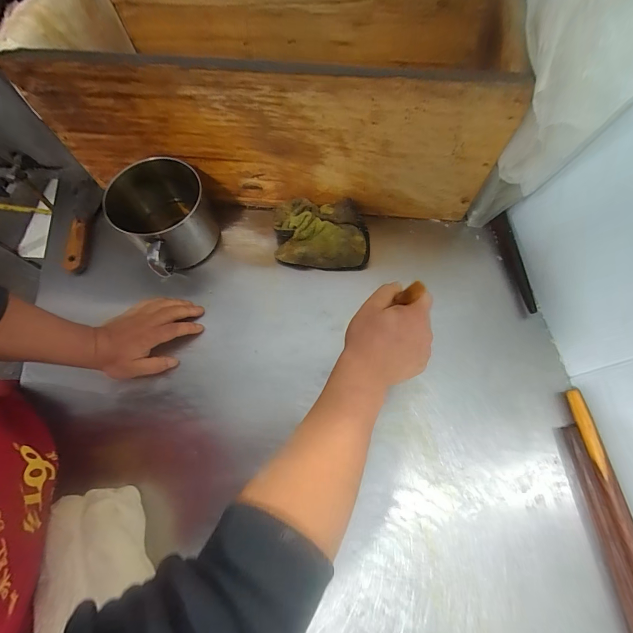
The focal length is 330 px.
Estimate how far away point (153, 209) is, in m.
0.454
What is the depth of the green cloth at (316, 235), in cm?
53.8
